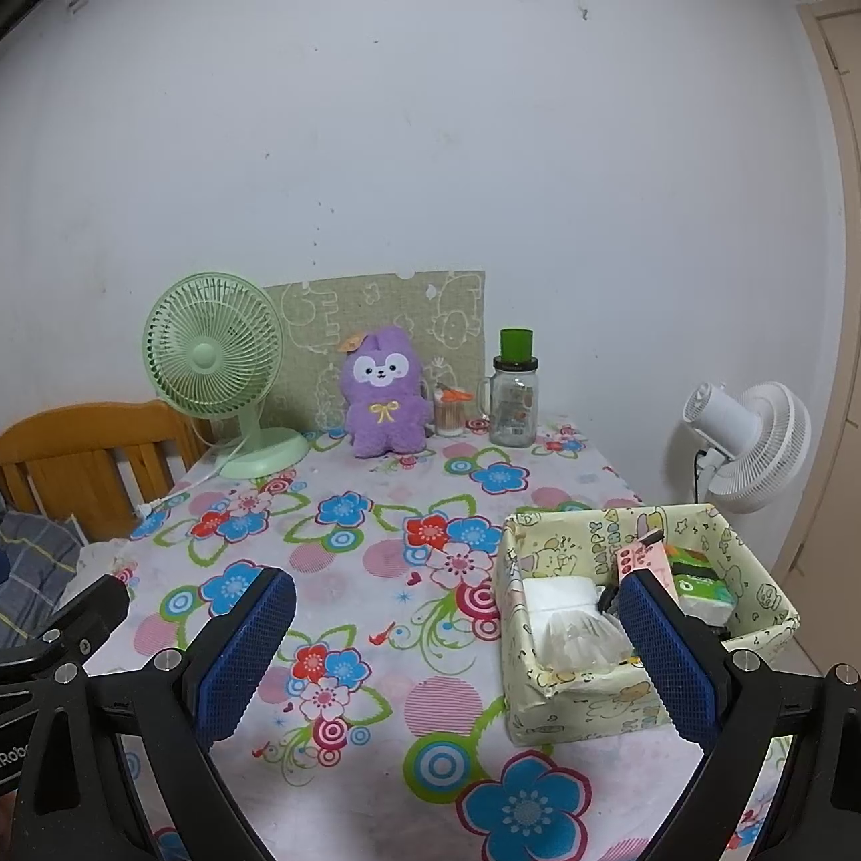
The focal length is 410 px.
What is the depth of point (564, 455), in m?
0.636
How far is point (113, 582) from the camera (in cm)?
10.7
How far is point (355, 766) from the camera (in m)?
0.217
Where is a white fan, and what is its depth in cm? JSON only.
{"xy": [757, 435], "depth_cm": 64.8}
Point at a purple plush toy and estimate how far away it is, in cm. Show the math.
Location: (386, 417)
Edges: (344, 397), (419, 387)
Size in the image = sqrt((419 - 344)^2 + (397 - 387)^2) = 76 px
True size: about 12.4 cm
Distance from the camera = focal length * true size / size in the image = 410 * 12.4 / 76 = 66.9 cm
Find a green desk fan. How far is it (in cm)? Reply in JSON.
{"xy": [212, 332], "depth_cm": 45.9}
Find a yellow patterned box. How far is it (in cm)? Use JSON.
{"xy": [550, 707], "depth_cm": 19.0}
